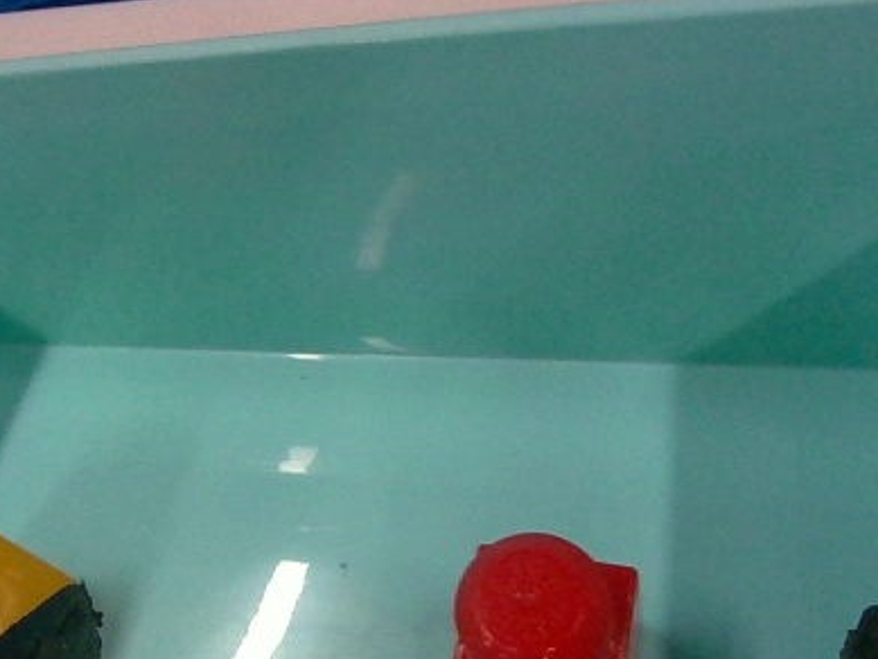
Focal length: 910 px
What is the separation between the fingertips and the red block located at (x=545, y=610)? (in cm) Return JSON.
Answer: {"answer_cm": 5.1}
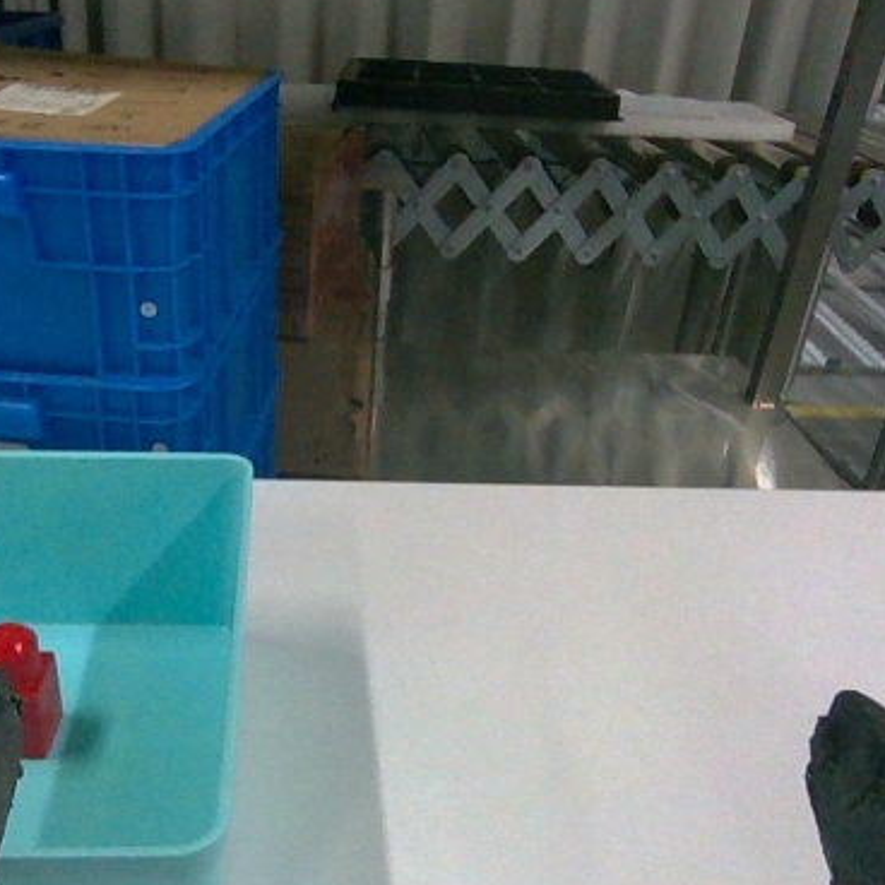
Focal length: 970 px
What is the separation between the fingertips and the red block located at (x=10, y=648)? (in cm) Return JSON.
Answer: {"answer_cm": 34.0}
